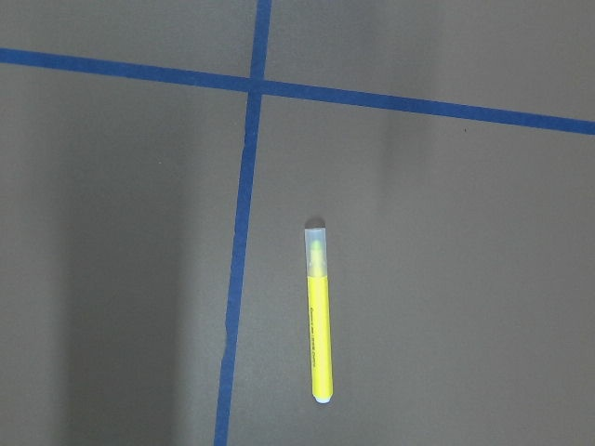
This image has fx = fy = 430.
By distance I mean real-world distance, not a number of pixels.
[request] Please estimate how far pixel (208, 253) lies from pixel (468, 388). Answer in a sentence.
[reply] The distance is about 23.5 cm.
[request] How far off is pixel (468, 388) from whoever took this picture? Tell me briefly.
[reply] Approximately 34.7 cm.
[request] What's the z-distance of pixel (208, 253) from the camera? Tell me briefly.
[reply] About 32.2 cm from the camera.
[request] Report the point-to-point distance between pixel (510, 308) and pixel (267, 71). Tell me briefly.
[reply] roughly 26.5 cm
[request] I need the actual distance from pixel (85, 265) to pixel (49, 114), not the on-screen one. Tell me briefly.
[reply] About 11.1 cm apart.
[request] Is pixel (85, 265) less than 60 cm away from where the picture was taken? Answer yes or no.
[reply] yes
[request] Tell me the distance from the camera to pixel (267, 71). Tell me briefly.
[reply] Roughly 31.1 cm from the viewpoint.
